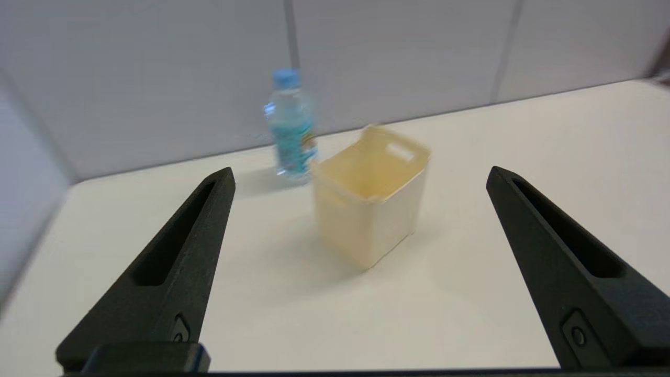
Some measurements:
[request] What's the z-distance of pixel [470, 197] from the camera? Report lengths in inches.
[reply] 19.9 in
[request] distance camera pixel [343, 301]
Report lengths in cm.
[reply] 38.5 cm
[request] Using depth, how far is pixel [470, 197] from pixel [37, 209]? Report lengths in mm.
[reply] 639 mm
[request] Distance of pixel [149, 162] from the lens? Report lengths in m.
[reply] 0.593 m
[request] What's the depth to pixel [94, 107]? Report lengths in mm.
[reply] 511 mm
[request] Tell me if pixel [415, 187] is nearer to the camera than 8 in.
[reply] no
